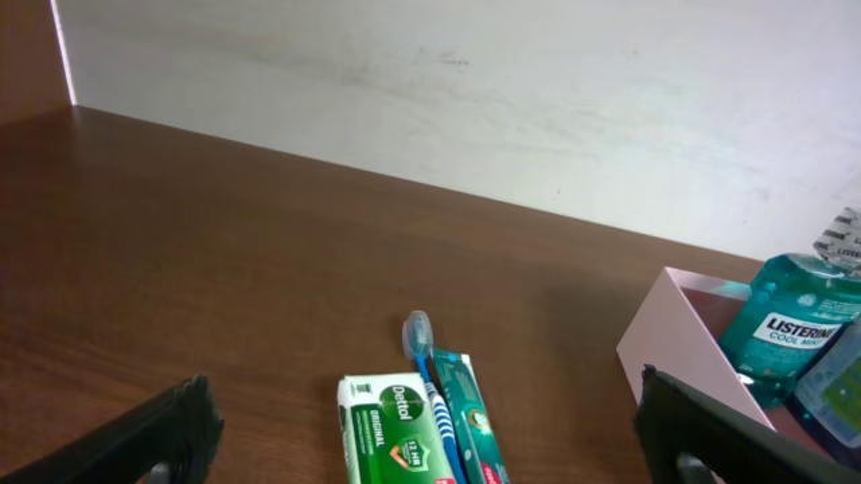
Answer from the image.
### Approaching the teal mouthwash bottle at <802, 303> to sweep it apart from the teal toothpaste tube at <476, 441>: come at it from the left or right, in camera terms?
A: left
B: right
A

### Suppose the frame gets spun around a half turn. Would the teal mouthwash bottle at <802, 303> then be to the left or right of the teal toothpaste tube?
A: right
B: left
B

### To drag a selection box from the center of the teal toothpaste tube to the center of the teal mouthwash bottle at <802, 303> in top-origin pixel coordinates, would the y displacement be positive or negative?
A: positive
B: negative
B

